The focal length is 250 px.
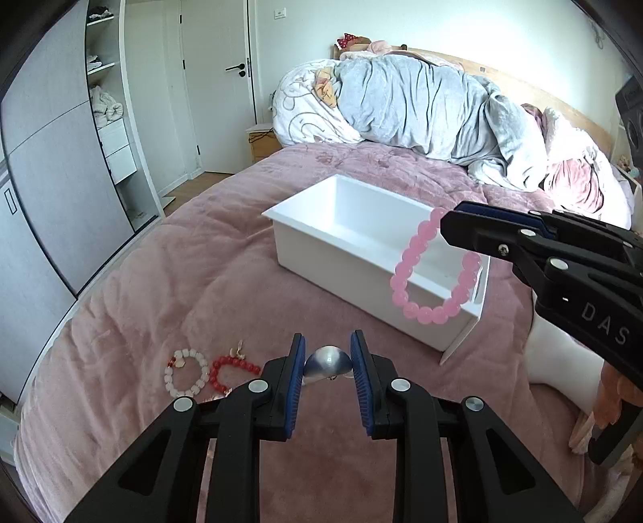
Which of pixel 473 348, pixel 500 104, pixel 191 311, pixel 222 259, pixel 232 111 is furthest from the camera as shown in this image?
pixel 232 111

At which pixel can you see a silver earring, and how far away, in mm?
[328,364], 109 mm

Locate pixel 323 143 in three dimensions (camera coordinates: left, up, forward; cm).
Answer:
(0.2, 50.2, 83.1)

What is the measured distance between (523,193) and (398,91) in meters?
0.571

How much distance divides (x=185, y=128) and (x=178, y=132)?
0.264 feet

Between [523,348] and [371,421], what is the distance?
344 mm

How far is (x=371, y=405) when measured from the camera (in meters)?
0.073

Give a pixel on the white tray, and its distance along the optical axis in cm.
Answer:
(322,241), 28.0 cm

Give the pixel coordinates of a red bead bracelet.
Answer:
[231,368]

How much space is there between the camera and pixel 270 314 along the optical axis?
0.317 metres

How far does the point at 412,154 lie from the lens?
84.1cm

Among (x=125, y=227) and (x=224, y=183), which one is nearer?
(x=224, y=183)

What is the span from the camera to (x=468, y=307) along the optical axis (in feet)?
0.695

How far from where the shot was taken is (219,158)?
6.619ft

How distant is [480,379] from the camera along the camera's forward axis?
239 millimetres

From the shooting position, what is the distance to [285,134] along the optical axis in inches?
32.91

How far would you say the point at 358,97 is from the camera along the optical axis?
0.708m

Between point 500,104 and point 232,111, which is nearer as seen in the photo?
point 500,104

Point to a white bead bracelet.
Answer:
(186, 372)

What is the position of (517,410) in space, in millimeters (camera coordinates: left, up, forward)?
(-241, -166, 203)

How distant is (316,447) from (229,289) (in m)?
0.242
